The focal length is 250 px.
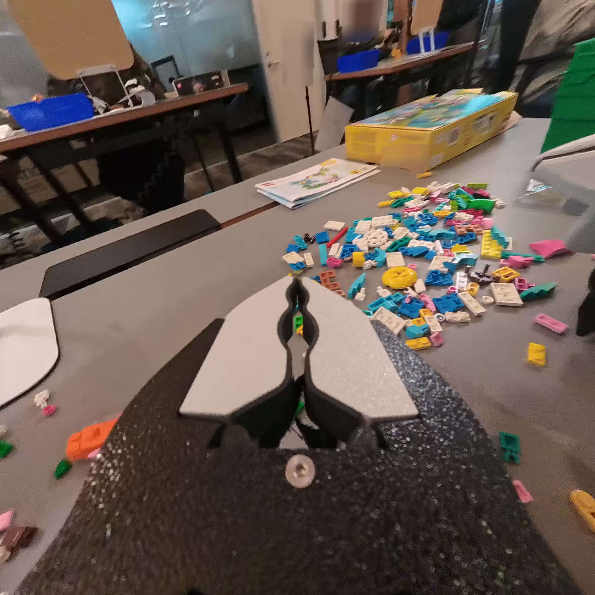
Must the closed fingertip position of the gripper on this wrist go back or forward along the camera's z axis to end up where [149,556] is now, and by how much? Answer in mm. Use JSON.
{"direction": "back", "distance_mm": 105}

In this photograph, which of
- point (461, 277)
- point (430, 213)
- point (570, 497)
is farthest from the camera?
point (430, 213)

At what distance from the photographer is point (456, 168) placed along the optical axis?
0.416 metres

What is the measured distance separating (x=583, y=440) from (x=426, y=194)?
0.317 metres

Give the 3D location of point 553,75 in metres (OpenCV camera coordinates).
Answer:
(1.362, -1.182, 1.331)

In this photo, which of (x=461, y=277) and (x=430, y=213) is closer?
(x=461, y=277)

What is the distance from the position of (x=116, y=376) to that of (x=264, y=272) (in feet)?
0.553

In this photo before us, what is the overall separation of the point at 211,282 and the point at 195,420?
0.803 feet

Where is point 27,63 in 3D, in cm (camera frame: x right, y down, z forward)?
(-246.2, -213.7, 227.8)

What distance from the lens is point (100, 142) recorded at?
1.191 metres

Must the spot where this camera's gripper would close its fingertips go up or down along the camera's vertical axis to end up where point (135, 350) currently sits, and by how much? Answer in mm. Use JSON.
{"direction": "down", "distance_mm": 58}

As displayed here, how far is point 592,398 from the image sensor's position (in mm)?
146

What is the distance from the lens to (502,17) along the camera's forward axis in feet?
4.644

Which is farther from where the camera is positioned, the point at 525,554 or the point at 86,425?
the point at 86,425

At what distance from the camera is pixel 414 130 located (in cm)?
40.3

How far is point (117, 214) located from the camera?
105.79 inches

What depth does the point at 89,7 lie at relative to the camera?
3.154 ft

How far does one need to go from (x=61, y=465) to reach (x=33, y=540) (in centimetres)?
3.5

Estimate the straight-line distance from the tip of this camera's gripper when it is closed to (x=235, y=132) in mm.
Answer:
4285

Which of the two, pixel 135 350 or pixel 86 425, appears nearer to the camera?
pixel 86 425

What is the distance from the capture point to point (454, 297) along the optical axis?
0.692 feet

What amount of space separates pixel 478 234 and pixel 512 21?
6.965 ft

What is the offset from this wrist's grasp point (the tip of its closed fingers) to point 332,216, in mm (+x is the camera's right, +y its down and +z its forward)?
(51, -109, 218)

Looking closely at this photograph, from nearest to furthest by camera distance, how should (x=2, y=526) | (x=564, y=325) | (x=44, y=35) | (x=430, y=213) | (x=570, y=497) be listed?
(x=570, y=497) → (x=2, y=526) → (x=564, y=325) → (x=430, y=213) → (x=44, y=35)

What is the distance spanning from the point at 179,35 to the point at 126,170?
101.89 inches

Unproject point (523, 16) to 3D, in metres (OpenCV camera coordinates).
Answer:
(1.247, -1.552, 1.378)

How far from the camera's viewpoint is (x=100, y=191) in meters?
3.105
